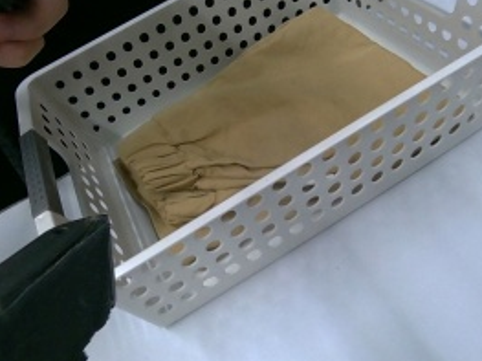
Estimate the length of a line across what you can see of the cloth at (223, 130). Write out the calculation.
Actual size ≈ 21.9 cm
Opposite edges: (135, 184), (371, 40)
Size in the image = √((371 - 135)² + (184 - 40)²) = 276 px
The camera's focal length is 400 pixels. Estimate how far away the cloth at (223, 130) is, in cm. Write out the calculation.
Distance = focal length · actual size / size in the image = 400 · 21.9 / 276 = 31.7 cm
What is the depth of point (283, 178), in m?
0.198
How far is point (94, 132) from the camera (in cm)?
34.0
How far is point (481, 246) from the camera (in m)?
0.229
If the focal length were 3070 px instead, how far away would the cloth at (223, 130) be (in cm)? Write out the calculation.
Distance = focal length · actual size / size in the image = 3070 · 21.9 / 276 = 243.6 cm
